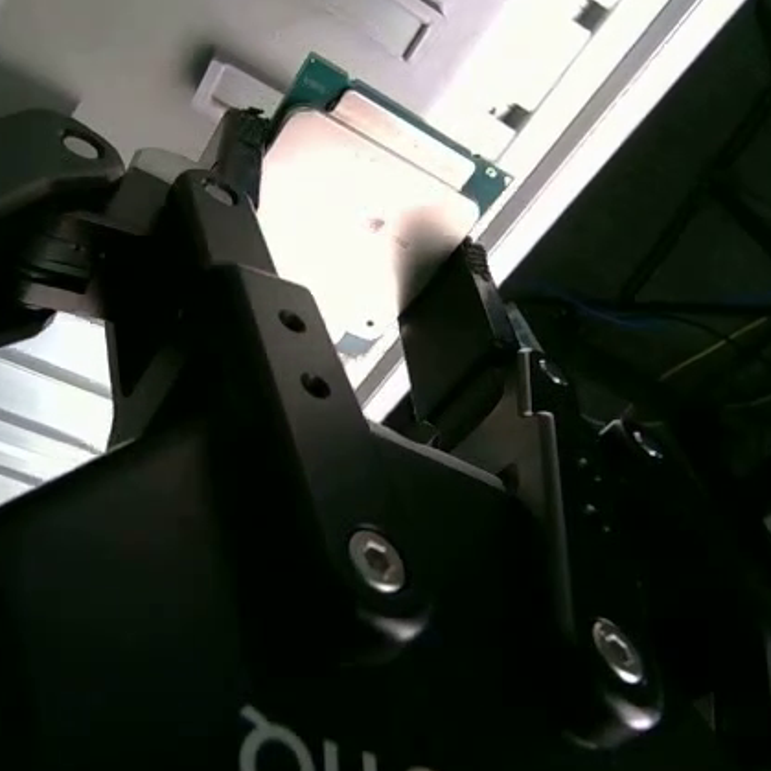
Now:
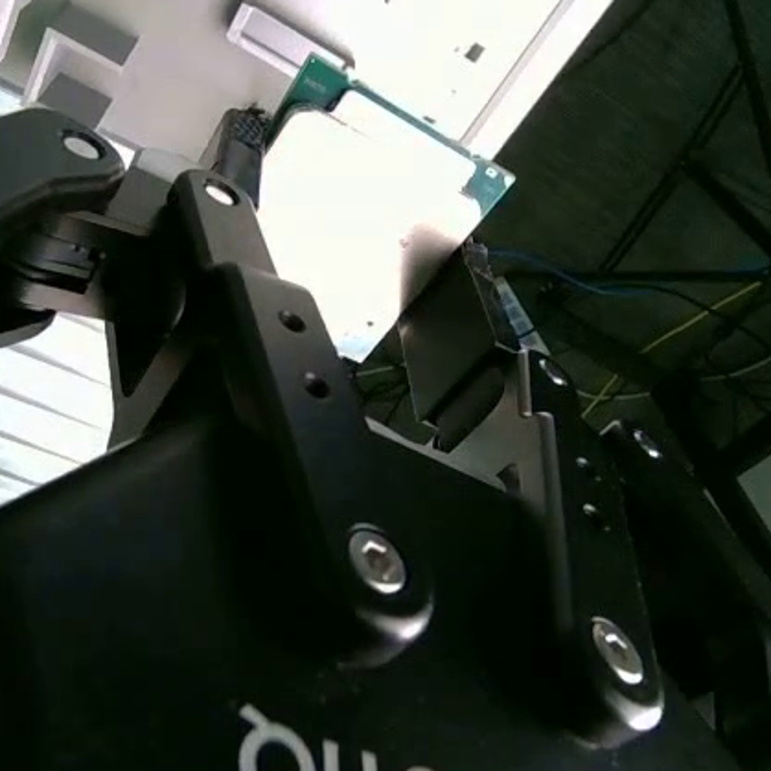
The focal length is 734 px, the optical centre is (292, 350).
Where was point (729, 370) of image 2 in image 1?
[751, 399]
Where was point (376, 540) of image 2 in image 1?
on the gripper
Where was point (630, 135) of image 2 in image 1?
[651, 155]
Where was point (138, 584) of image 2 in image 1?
on the gripper
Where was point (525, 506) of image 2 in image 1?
on the gripper
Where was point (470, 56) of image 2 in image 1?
[508, 119]
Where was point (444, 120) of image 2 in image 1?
hidden
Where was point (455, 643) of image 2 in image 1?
on the gripper
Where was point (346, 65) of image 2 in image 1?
hidden
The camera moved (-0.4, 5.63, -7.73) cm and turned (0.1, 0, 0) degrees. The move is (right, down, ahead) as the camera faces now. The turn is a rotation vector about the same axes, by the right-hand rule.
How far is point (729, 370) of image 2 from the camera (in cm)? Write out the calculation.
Same point in image 1: (751, 399)
Lens distortion: small
Without the rotation = (751, 399) rotated by (-0.1, 0, 0) degrees = (751, 400)
Disparity in y = 400 − 370 = 30 px
Pixels from centre = 400 − 350 = 50 px
Depth = (focal length × move down − pixels from centre × move ahead) / disparity = (734 × 5.63 − 50 × (-7.73)) / 30 = (4132.42 − (-386.5)) / 30 = 4518.92 / 30 = 150.6 cm
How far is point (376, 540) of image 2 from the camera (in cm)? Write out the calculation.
Same point in image 1: it moves with the camera, so can't triangulate
Depth ≈ 6.9 cm
